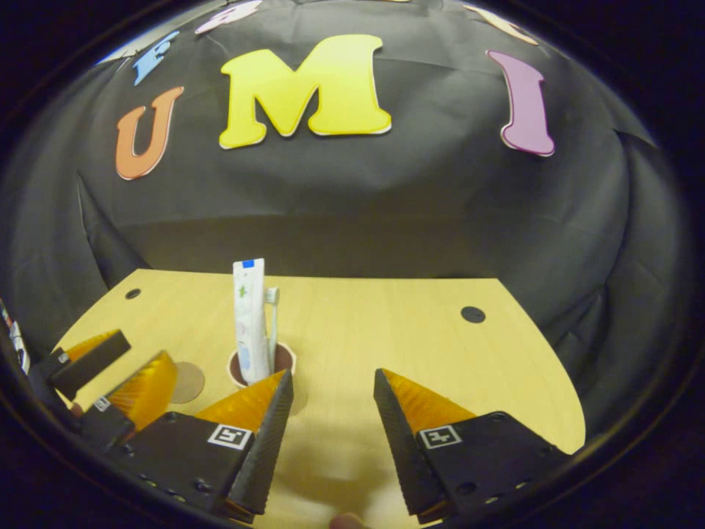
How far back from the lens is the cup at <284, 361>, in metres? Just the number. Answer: 0.226
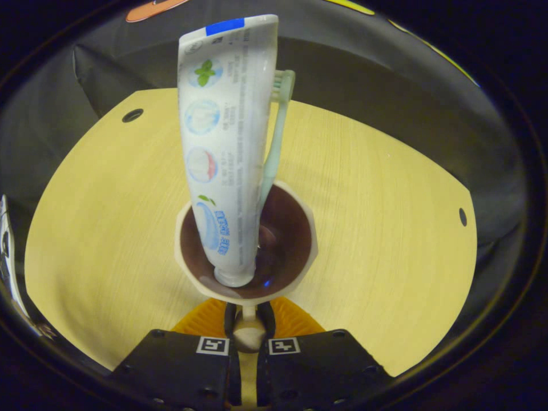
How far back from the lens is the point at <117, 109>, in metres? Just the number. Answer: 0.301
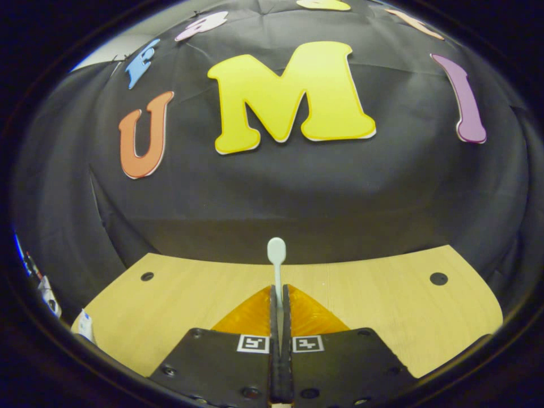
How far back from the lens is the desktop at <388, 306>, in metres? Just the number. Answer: 0.245
